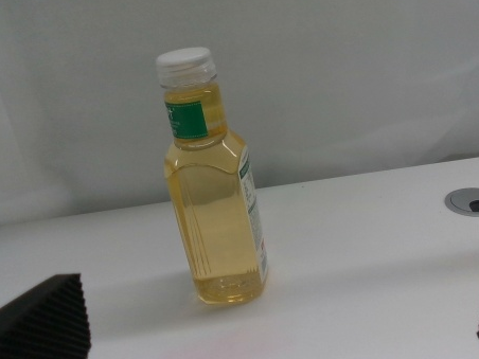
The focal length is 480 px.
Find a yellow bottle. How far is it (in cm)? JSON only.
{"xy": [212, 182], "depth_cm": 33.7}
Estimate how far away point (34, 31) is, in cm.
50.5
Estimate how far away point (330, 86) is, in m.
0.560
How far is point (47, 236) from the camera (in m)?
0.551
